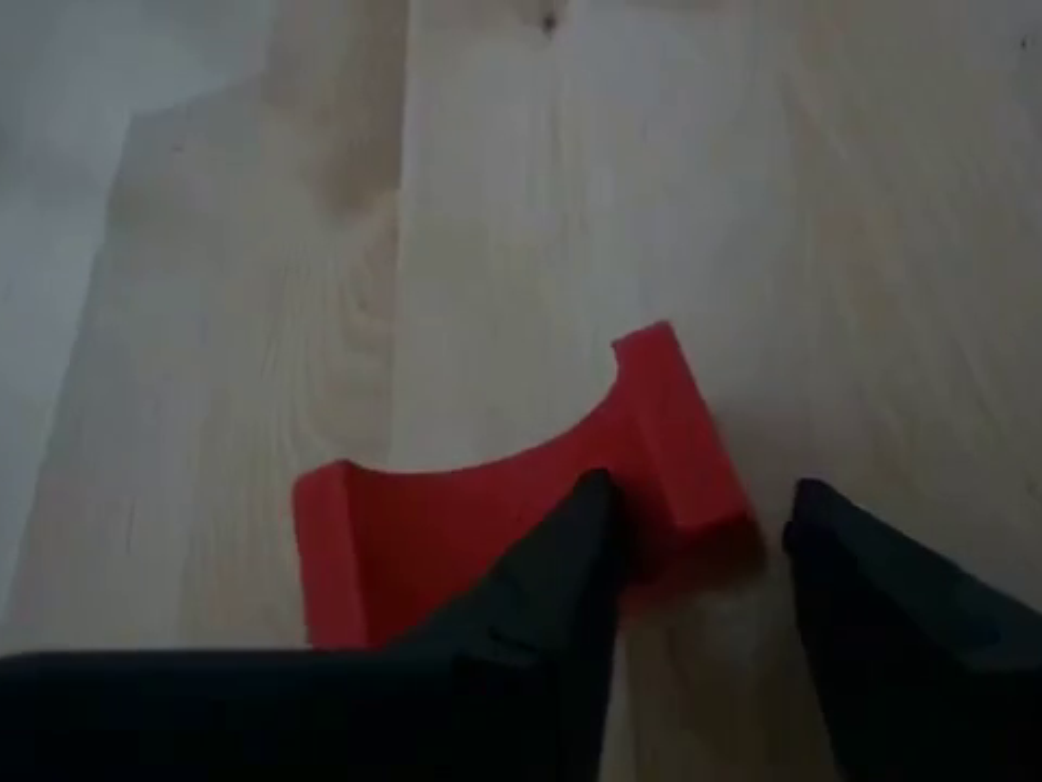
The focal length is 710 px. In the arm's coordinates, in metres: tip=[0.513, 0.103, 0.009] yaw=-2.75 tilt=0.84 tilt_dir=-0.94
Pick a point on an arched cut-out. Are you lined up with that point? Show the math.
Arched cut-out: pixel (509, 511)
Where the gripper would land if it went straight down: (698, 512)
Gap right in the image: about -0.027 m
Gap up in the image: about -0.001 m
Image right, in the arm's axes = (cos(yaw), sin(yaw)) = (cos(-2.75), sin(-2.75)) = (-0.924, -0.382)
Image up, in the arm's axes = (-sin(yaw), cos(yaw)) = (0.382, -0.924)
Move = gap right * image right + gap up * image up = -0.027 * (-0.924, -0.382) + (-0.001) * (0.382, -0.924) = (0.025, 0.011) m
Target = tip + move = (0.513, 0.103) + (0.025, 0.011) = (0.538, 0.114) m
Distance to move = sqrt(0.025^2 + 0.011^2) = 0.027 m
Lined up (within 0.02 m)? 0.027 >= 0.02, so no
